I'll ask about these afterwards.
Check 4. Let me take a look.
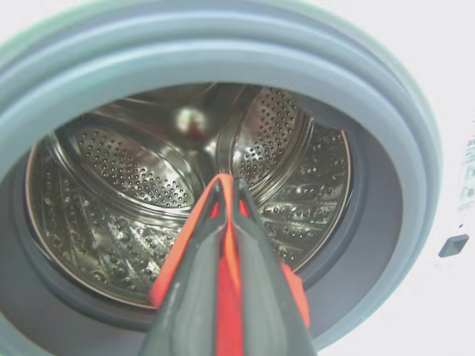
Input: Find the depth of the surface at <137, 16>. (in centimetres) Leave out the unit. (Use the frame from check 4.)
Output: 9.4
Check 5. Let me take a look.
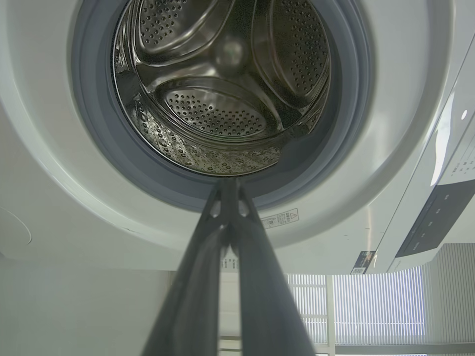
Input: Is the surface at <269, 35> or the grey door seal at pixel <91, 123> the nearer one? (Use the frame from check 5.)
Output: grey door seal at pixel <91, 123>
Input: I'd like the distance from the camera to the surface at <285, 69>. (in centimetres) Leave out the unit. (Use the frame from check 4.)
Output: 11.2
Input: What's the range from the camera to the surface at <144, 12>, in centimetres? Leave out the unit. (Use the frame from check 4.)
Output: 9.4
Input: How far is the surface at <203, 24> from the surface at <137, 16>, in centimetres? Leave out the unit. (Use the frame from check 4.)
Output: 2.7
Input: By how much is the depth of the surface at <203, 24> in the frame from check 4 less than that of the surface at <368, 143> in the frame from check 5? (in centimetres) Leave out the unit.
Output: 20.9
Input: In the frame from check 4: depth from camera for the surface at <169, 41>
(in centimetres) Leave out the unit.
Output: 10.1
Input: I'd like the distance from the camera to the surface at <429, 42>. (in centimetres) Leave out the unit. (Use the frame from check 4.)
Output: 11.6
